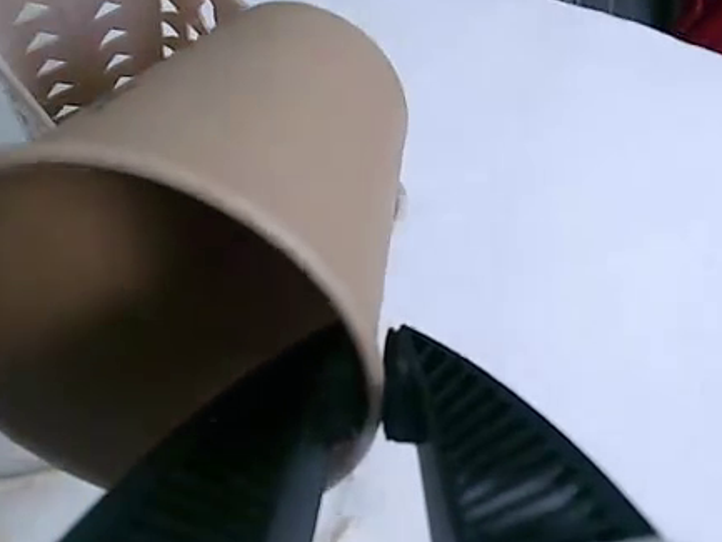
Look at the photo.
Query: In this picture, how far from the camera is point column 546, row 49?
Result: 46.8 centimetres.
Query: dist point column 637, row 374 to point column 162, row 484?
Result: 34.9 centimetres.
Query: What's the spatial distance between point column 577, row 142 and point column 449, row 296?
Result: 13.4 centimetres.
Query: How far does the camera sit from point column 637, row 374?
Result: 39.8 centimetres.
